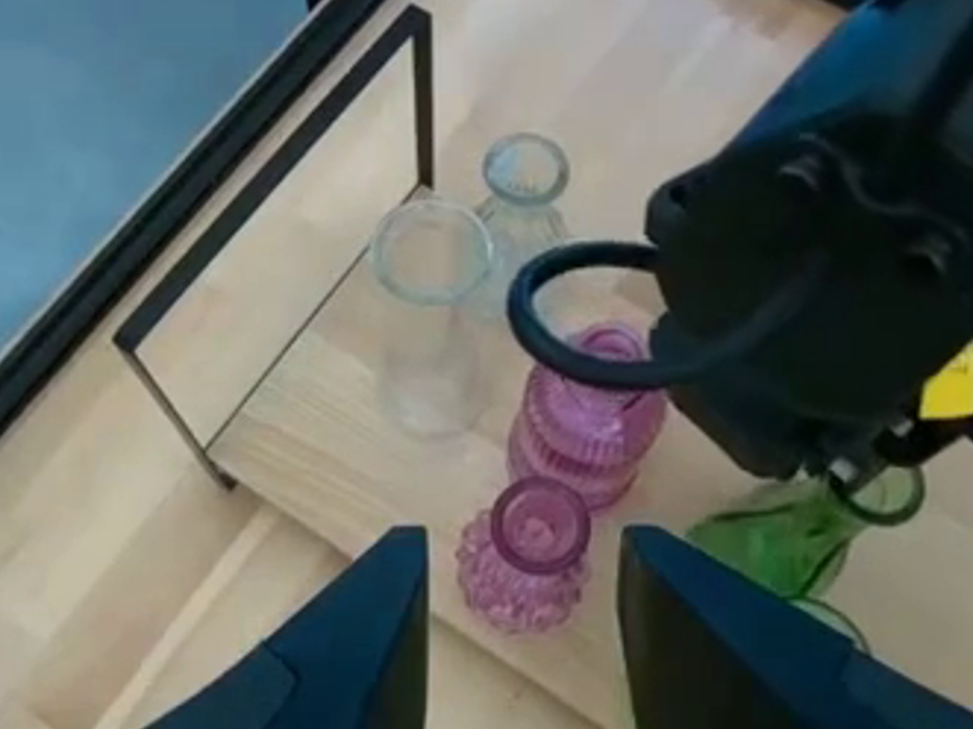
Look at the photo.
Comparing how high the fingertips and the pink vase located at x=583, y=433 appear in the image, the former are lower.
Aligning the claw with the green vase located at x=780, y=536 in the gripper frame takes 12.8 centimeters to the right and 12.7 centimeters down.
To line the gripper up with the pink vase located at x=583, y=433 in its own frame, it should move 5.1 centimeters to the right and 9.1 centimeters down.
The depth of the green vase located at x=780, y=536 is 38.0 centimeters.
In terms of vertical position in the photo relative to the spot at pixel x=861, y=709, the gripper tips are further up.
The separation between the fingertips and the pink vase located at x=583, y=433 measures 28.4 centimeters.
